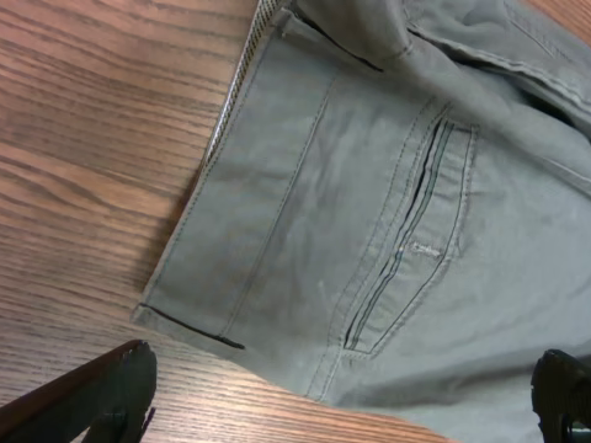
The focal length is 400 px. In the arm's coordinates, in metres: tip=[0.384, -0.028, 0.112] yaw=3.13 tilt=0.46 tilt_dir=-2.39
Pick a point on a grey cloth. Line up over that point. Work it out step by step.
Grey cloth: pixel (462, 213)
Going straight down, the gripper lands at: (266, 253)
Error right in the image ≈ 0.116 m
Error up in the image ≈ 0.018 m
Image right, in the arm's axes = (cos(yaw), sin(yaw)) = (cos(3.13), sin(3.13)) = (-1.000, 0.012)
Image up, in the arm's axes = (-sin(yaw), cos(yaw)) = (-0.012, -1.000)
Move = error right × image right + error up × image up = 0.116 × (-1.000, 0.012) + 0.018 × (-0.012, -1.000) = (-0.116, -0.017) m
Goal = tip + move = (0.384, -0.028) + (-0.116, -0.017) = (0.268, -0.045) m
Distance to move = √((-0.116)² + (-0.017)²) = 0.117 m
Lined up before moving (within 0.02 m)? 0.117 ≥ 0.02, so no
